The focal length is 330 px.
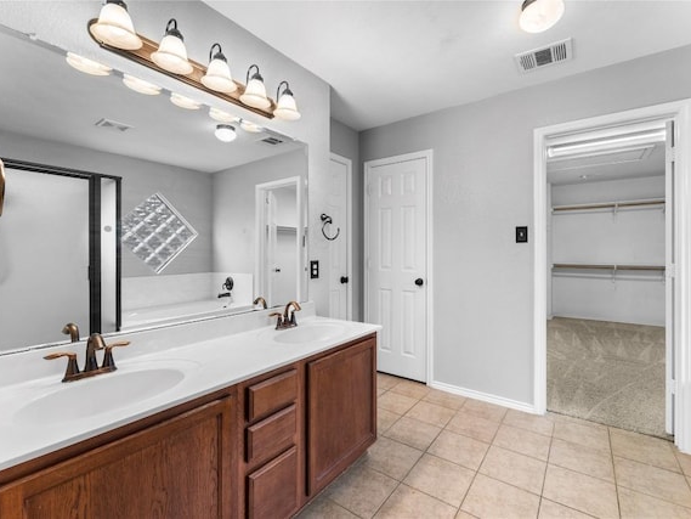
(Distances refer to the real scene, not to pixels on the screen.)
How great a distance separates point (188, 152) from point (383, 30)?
128 cm

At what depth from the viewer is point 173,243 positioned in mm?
1676

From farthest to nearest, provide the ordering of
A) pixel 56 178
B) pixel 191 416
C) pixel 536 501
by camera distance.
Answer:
pixel 536 501, pixel 56 178, pixel 191 416

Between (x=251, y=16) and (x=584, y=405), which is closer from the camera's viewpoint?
(x=251, y=16)

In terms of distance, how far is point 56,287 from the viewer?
132 centimetres

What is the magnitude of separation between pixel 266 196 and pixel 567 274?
582cm

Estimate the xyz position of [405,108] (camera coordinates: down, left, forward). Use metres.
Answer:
(-1.33, -0.53, 2.89)

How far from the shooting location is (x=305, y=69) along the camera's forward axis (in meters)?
2.29

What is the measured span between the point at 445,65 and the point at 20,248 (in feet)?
8.04

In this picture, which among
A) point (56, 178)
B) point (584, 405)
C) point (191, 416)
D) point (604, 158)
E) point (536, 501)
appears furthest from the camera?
point (604, 158)

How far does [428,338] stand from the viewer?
300cm

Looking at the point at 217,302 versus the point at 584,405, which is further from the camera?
the point at 584,405

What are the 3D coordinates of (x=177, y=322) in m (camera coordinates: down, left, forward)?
(0.30, 0.80, 1.64)

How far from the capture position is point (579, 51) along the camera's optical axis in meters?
2.01

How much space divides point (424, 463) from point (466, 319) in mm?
1243

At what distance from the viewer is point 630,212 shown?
16.8 feet

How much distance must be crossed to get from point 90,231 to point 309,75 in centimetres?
169

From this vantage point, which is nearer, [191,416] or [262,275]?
[191,416]

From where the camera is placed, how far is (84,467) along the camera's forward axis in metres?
0.88

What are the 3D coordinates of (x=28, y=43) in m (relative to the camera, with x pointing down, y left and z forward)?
(-0.77, 1.12, 1.23)

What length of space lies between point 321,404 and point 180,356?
67cm

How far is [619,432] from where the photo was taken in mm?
2188

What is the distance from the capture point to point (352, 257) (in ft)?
10.9
